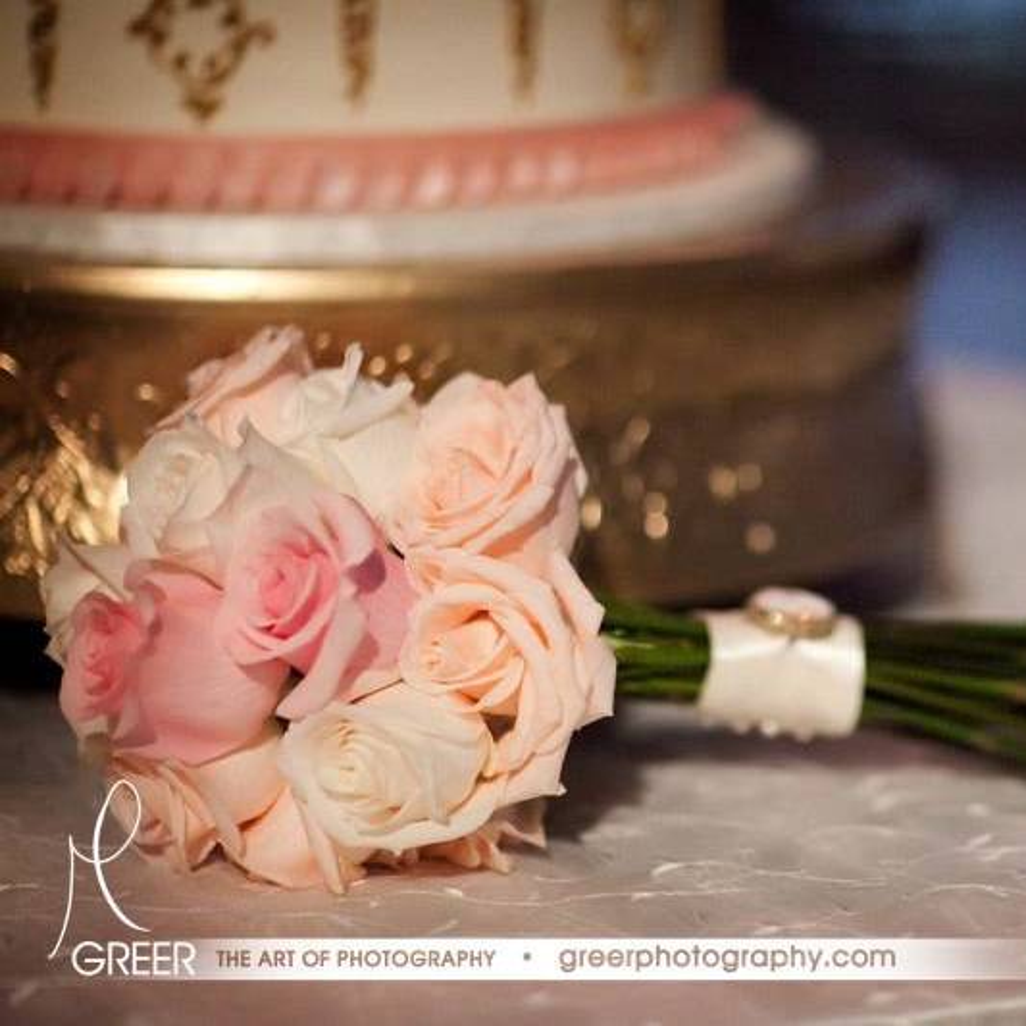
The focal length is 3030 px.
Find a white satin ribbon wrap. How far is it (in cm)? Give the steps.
Position in the image: (782, 678)
Edges: (707, 670), (863, 686)
Size in the image = √((863 − 707)² + (686 − 670)²) = 157 px
Real size ≈ 5.6 cm
Depth = focal length × real size / size in the image = 3030 × 5.6 / 157 = 108.1 cm
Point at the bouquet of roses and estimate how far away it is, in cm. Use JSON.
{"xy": [436, 628], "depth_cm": 98.1}
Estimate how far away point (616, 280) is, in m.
1.152
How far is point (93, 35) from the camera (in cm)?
115.0
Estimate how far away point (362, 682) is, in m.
0.976
